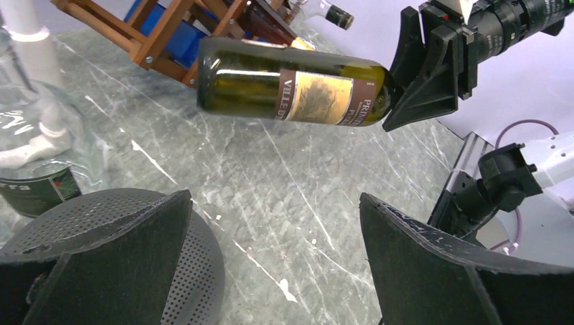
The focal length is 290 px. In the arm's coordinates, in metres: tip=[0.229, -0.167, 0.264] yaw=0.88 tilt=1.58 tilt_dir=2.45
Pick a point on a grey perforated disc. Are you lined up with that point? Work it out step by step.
Grey perforated disc: at (192, 308)
Spot straight below the gripper: (225, 297)
Offset right in the picture ≈ -0.029 m
Offset up in the picture ≈ -0.012 m
Picture right, in the arm's axes = (cos(yaw), sin(yaw)) = (cos(0.88), sin(0.88)) = (0.637, 0.771)
Picture up, in the arm's axes = (-sin(yaw), cos(yaw)) = (-0.771, 0.637)
Move = offset right × picture right + offset up × picture up = -0.029 × (0.637, 0.771) + (-0.012) × (-0.771, 0.637) = (-0.009, -0.030) m
Goal = tip + move = (0.229, -0.167) + (-0.009, -0.030) = (0.220, -0.197) m
Length of the move = √((-0.009)² + (-0.030)²) = 0.031 m
Lined up (within 0.02 m)? 0.031 ≥ 0.02, so no
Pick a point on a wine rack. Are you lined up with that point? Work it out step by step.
Wine rack: at (174, 62)
Spot straight below the gripper: (225, 297)
Offset right in the picture ≈ -0.112 m
Offset up in the picture ≈ 0.261 m
Picture right, in the arm's axes = (cos(yaw), sin(yaw)) = (cos(0.88), sin(0.88)) = (0.637, 0.771)
Picture up, in the arm's axes = (-sin(yaw), cos(yaw)) = (-0.771, 0.637)
Move = offset right × picture right + offset up × picture up = -0.112 × (0.637, 0.771) + 0.261 × (-0.771, 0.637) = (-0.273, 0.080) m
Goal = tip + move = (0.229, -0.167) + (-0.273, 0.080) = (-0.044, -0.087) m
Length of the move = √((-0.273)² + 0.080²) = 0.284 m
Lined up (within 0.02 m)? 0.284 ≥ 0.02, so no
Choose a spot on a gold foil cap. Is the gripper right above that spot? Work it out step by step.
Gold foil cap: at (300, 40)
Spot straight below the gripper: (225, 297)
Offset right in the picture ≈ 0.057 m
Offset up in the picture ≈ 0.372 m
Picture right, in the arm's axes = (cos(yaw), sin(yaw)) = (cos(0.88), sin(0.88)) = (0.637, 0.771)
Picture up, in the arm's axes = (-sin(yaw), cos(yaw)) = (-0.771, 0.637)
Move = offset right × picture right + offset up × picture up = 0.057 × (0.637, 0.771) + 0.372 × (-0.771, 0.637) = (-0.251, 0.281) m
Goal = tip + move = (0.229, -0.167) + (-0.251, 0.281) = (-0.022, 0.114) m
Length of the move = √((-0.251)² + 0.281²) = 0.377 m
Lined up (within 0.02 m)? 0.377 ≥ 0.02, so no
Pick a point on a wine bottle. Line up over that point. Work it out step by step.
Wine bottle: at (266, 80)
Spot straight below the gripper: (225, 297)
Offset right in the picture ≈ -0.003 m
Offset up in the picture ≈ 0.145 m
Picture right, in the arm's axes = (cos(yaw), sin(yaw)) = (cos(0.88), sin(0.88)) = (0.637, 0.771)
Picture up, in the arm's axes = (-sin(yaw), cos(yaw)) = (-0.771, 0.637)
Move = offset right × picture right + offset up × picture up = -0.003 × (0.637, 0.771) + 0.145 × (-0.771, 0.637) = (-0.114, 0.090) m
Goal = tip + move = (0.229, -0.167) + (-0.114, 0.090) = (0.115, -0.077) m
Length of the move = √((-0.114)² + 0.090²) = 0.145 m
Already lined up (within 0.02 m)? 0.145 ≥ 0.02, so no
